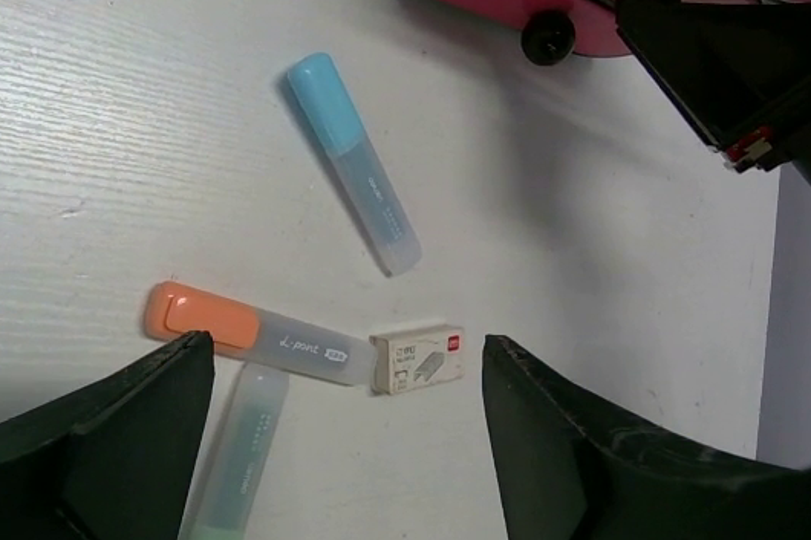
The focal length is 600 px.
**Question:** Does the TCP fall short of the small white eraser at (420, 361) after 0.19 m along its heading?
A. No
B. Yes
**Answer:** A.

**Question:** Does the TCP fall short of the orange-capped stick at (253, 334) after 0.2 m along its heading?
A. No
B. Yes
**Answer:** A.

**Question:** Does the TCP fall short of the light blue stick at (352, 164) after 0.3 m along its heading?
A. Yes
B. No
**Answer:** B.

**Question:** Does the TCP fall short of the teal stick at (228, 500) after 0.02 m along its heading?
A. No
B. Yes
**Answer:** A.

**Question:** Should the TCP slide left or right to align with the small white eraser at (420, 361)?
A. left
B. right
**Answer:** B.

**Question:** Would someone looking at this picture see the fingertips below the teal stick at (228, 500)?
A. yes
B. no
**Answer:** B.

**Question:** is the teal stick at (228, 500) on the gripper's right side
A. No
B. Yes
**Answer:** A.

